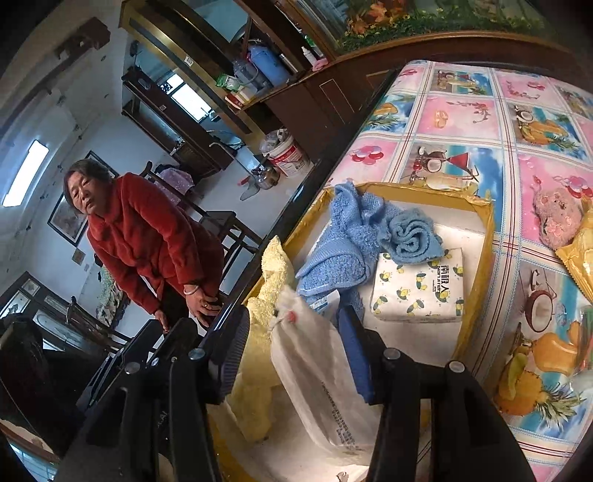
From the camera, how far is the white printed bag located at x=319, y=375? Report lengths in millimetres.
It's 111 millimetres away.

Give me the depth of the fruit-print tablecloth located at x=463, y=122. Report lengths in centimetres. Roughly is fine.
That's 21 centimetres.

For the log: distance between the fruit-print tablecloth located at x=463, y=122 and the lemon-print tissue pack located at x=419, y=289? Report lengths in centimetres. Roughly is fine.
Looks like 26 centimetres.

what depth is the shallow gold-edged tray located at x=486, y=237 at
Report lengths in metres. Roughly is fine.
Estimated at 0.12 metres.

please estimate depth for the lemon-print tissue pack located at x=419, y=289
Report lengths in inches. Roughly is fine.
It's 6 inches away.

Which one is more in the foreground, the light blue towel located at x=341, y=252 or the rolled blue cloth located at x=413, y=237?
The rolled blue cloth is in front.

